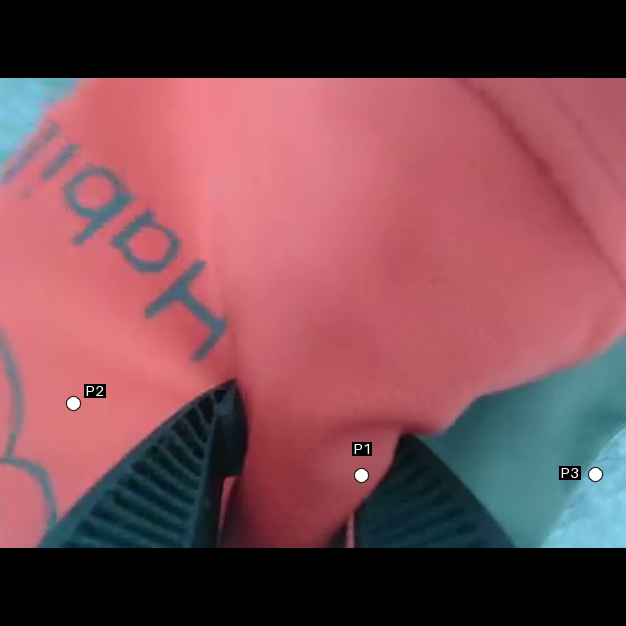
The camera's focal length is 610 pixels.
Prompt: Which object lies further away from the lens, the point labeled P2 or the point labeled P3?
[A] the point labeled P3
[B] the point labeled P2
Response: [A] the point labeled P3

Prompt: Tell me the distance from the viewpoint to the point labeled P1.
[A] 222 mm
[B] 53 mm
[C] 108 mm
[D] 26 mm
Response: [C] 108 mm

